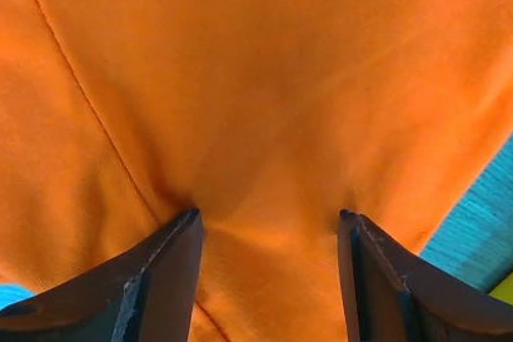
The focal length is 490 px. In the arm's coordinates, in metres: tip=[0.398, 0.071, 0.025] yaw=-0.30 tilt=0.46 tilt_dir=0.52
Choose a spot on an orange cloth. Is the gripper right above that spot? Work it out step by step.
Orange cloth: at (118, 46)
Spot straight below the gripper: (266, 221)
Gap right in the image ~ -0.034 m
Gap up in the image ~ 0.057 m
Image right, in the arm's axes = (cos(yaw), sin(yaw)) = (cos(-0.30), sin(-0.30)) = (0.955, -0.296)
Image up, in the arm's axes = (-sin(yaw), cos(yaw)) = (0.296, 0.955)
Move = gap right * image right + gap up * image up = -0.034 * (0.955, -0.296) + 0.057 * (0.296, 0.955) = (-0.016, 0.064) m
New position = tip + move = (0.398, 0.071) + (-0.016, 0.064) = (0.382, 0.135) m
Length of the move = sqrt((-0.016)**2 + 0.064**2) = 0.066 m
Lined up (within 0.02 m)? 0.066 >= 0.02, so no
